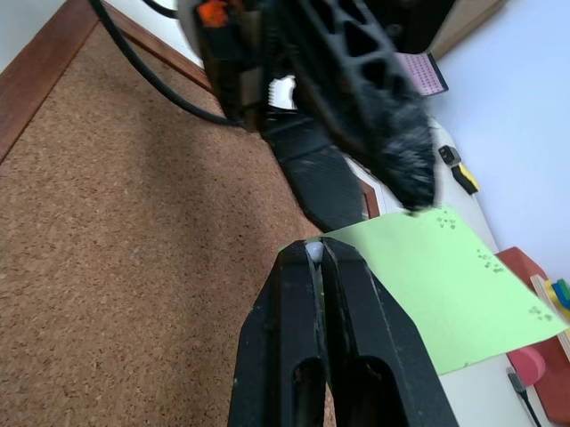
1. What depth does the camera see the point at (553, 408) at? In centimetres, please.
41.9 cm
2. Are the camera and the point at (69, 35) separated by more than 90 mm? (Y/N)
Y
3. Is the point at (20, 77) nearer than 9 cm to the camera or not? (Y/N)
N
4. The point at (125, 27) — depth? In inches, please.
8.6 in
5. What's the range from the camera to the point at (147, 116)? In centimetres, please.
19.6 cm
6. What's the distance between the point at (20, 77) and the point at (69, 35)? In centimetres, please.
4.6 cm
